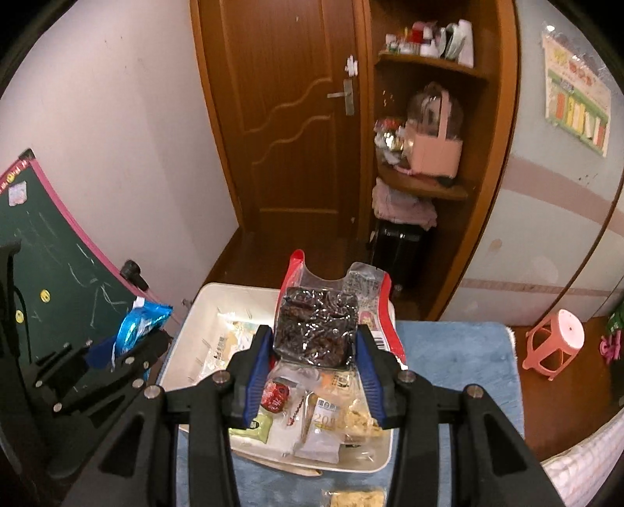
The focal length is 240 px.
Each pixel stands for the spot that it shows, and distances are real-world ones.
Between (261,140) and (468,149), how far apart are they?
1082 millimetres

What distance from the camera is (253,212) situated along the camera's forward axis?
5.279ft

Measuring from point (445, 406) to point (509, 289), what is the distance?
44.88 inches

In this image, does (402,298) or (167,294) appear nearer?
(167,294)

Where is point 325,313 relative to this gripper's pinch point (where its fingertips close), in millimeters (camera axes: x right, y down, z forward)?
(5, -14, -14)

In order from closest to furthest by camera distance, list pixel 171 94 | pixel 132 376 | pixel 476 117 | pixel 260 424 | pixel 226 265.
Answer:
pixel 132 376
pixel 260 424
pixel 476 117
pixel 171 94
pixel 226 265

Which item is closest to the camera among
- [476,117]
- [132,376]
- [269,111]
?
[132,376]

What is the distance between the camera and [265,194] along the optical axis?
148.6cm

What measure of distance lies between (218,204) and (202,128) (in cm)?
50.2

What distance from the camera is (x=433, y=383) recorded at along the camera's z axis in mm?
317

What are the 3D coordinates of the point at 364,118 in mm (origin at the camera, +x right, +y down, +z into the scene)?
(257, -753, 1007)

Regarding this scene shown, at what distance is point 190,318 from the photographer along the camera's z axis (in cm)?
34.4

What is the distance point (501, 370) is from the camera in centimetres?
30.1

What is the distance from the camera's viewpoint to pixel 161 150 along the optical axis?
833mm

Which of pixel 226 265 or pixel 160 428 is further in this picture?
pixel 226 265

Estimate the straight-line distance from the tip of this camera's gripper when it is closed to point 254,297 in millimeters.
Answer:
281

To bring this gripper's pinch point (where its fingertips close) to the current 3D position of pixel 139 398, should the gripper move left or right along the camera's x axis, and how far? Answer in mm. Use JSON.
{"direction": "left", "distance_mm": 61}

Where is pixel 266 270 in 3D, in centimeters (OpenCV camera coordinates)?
(-28.4, 1.0, 146.7)

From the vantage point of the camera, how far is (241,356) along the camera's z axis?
9.2cm

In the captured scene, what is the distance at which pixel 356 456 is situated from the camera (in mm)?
233

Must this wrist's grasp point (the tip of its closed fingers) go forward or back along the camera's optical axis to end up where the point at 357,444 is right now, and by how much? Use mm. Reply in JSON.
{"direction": "forward", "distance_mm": 97}

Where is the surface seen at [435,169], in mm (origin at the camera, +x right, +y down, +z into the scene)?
(425, -342, 698)

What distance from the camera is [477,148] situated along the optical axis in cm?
52.1

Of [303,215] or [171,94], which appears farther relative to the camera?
[303,215]

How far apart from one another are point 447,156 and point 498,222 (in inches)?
11.16

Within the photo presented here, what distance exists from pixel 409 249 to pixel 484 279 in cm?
38.1

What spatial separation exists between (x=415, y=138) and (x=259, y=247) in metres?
1.22
